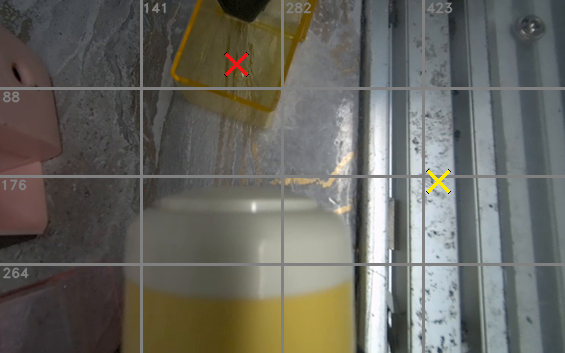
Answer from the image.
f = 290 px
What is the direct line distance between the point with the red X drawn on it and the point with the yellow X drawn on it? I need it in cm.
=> 10.5cm
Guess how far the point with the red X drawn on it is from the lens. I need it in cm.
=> 13.6cm
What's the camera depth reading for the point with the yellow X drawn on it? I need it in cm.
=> 14.2cm
